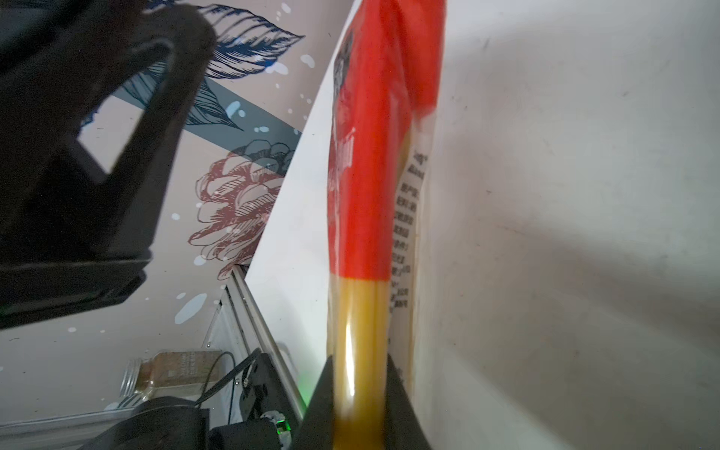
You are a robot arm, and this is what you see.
Looking through the camera, the spot at pixel (627, 226) is about 0.120 metres away.
The estimated depth of the spot at pixel (175, 353) from the camera is 0.363 metres.
From where the picture was taken, the spot at pixel (286, 163) is about 0.492 metres away.
